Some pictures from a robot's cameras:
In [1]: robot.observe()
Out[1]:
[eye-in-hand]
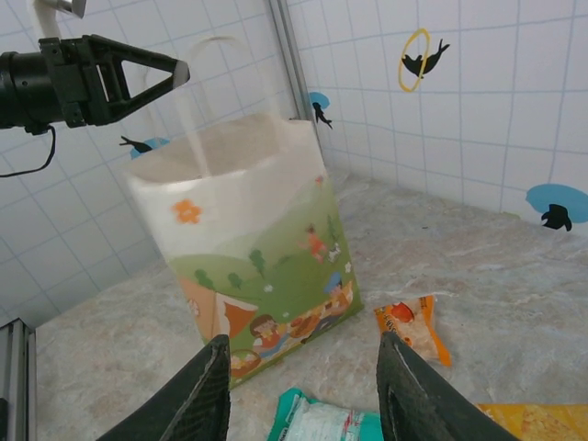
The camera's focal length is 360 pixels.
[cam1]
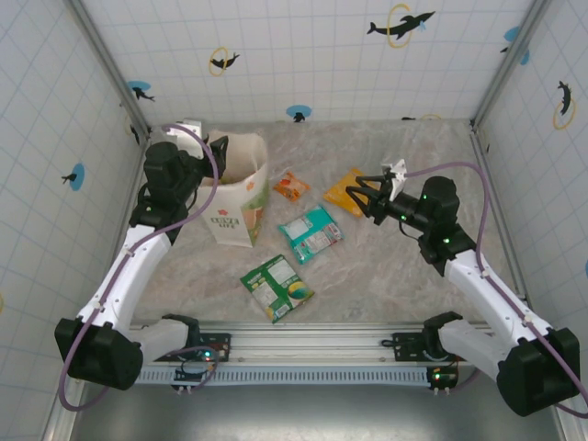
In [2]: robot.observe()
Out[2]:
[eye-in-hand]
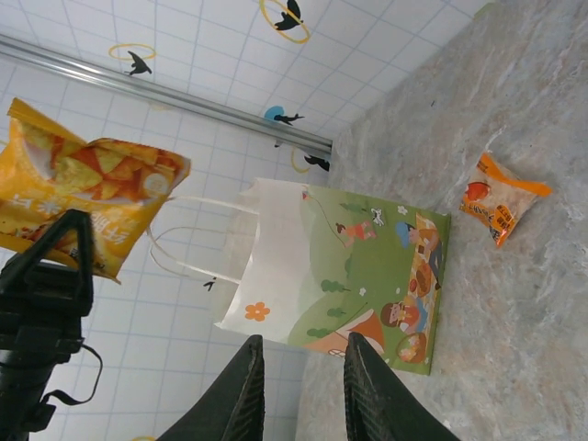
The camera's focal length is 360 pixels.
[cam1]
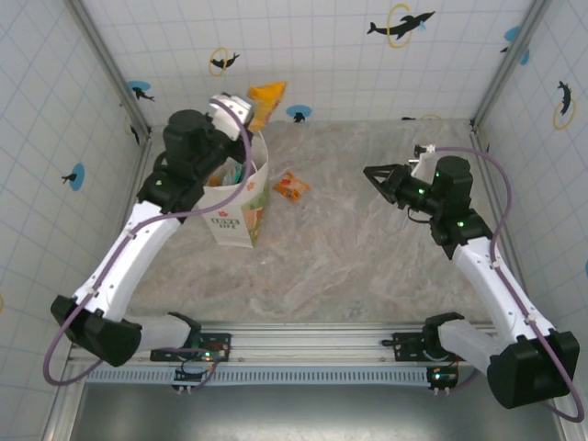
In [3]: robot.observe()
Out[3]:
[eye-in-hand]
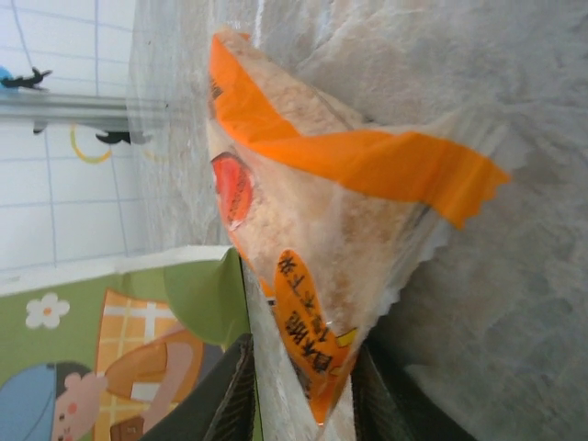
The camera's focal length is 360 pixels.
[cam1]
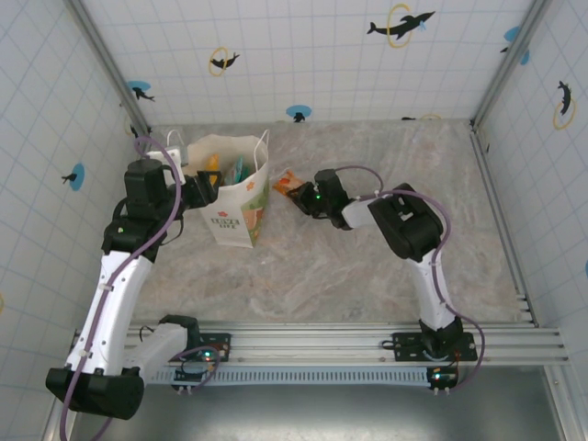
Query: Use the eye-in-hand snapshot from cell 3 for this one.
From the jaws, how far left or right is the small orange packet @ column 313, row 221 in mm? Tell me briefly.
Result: Should be 1 mm to the right.
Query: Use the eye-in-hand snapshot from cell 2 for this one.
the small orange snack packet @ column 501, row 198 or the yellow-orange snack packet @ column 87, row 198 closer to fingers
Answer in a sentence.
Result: The yellow-orange snack packet is nearer.
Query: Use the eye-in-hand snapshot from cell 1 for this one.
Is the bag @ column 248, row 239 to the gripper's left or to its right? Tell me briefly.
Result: Left for the bag @ column 248, row 239.
